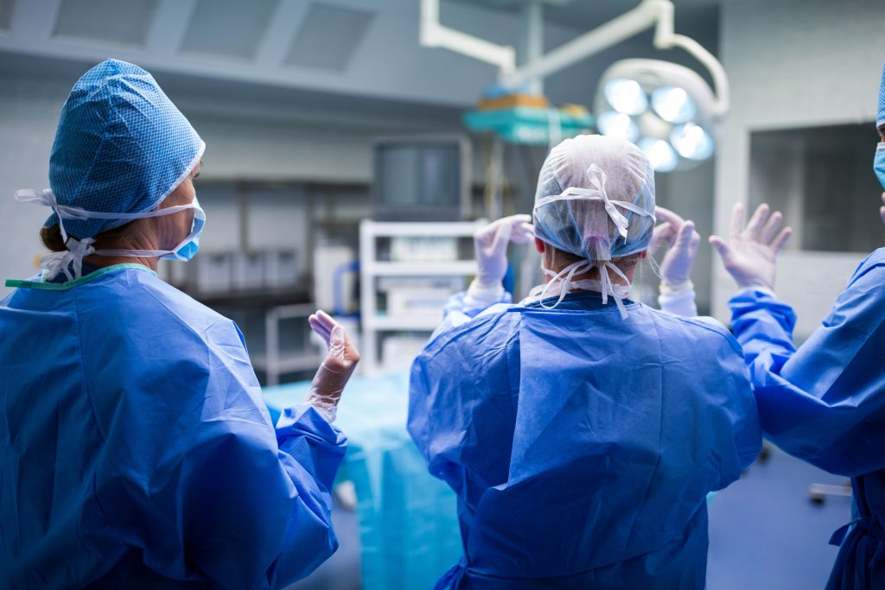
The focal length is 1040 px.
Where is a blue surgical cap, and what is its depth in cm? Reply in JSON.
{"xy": [117, 146], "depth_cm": 148.3}
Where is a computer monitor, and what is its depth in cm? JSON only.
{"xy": [421, 179], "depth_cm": 382.9}
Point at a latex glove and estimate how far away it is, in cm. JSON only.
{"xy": [331, 365], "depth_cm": 167.8}
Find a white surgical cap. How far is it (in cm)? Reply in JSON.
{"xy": [595, 206], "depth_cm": 157.1}
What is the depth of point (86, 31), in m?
3.312
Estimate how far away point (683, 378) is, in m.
1.572
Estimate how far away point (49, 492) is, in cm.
145.6
